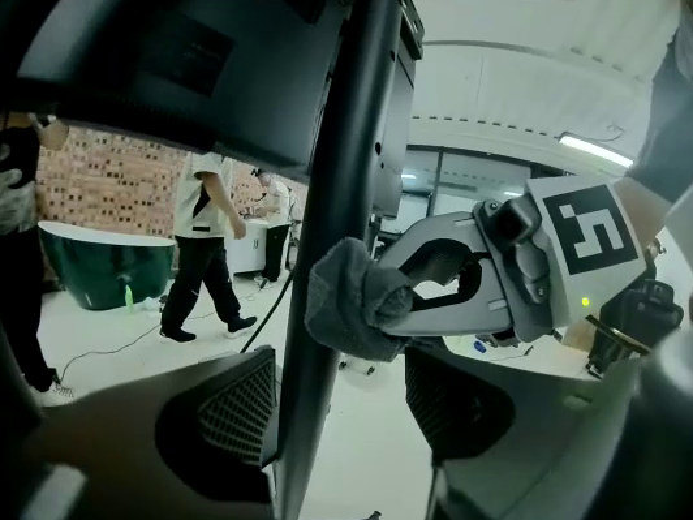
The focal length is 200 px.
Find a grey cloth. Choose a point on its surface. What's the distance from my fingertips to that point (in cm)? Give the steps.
Where the fingertips would meet: at (355, 347), depth ~ 11.0 cm
Grey cloth: at (356, 296), depth ~ 11.0 cm
Ahead = object depth - fingertip depth = 11.0 - 11.0 = 0.0 cm
Right of the fingertips ~ 0.0 cm
Down from the fingertips ~ -3.1 cm
Total distance = sqrt(ahead**2 + right**2 + down**2) = sqrt(0.0**2 + 0.0**2 + (-3.1)**2) = 3.1 cm
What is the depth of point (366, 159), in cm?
13.4
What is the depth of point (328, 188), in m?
0.134
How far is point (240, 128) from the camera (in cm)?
13.9
